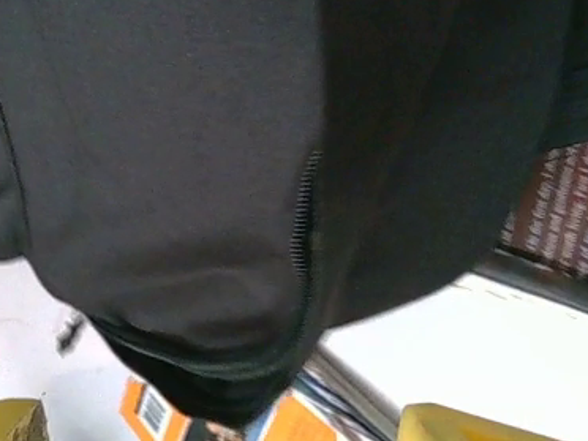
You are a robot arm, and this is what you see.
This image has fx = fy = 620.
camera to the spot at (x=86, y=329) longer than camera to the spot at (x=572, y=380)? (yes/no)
Yes.
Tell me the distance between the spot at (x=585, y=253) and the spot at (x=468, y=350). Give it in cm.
7.1
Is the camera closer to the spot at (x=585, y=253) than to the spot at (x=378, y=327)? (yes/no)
Yes.
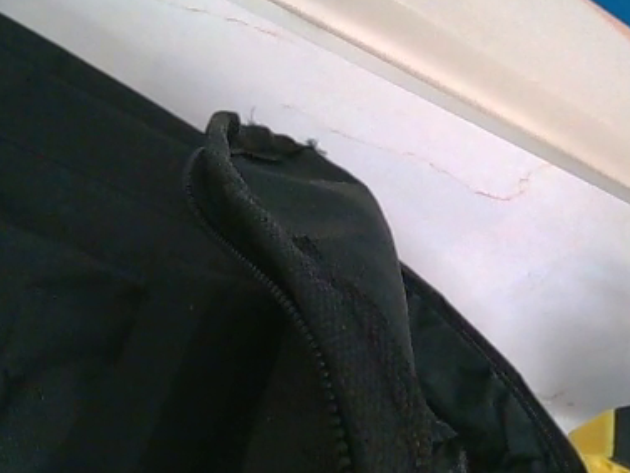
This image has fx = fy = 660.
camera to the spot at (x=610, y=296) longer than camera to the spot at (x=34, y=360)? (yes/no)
Yes.
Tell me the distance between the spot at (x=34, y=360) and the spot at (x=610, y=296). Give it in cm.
47.9
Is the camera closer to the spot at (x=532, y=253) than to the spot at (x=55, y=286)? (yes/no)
No.
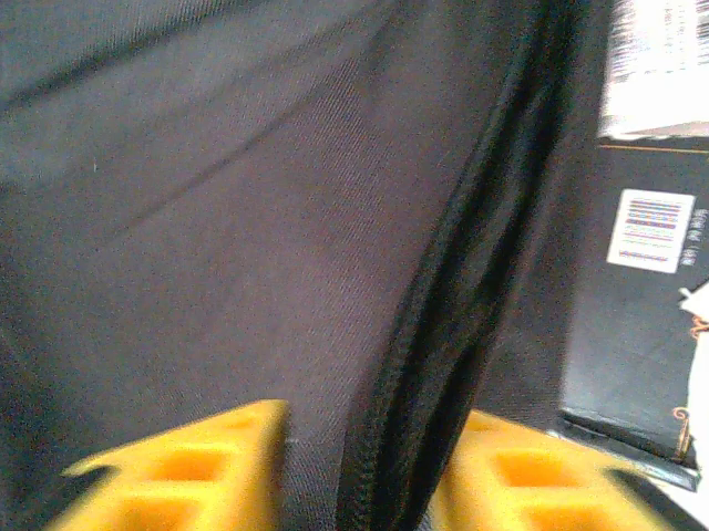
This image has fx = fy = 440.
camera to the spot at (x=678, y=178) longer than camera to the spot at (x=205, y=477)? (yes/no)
Yes.
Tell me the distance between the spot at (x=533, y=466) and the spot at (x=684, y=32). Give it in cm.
18.5
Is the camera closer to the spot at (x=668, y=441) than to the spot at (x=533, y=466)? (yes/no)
No.
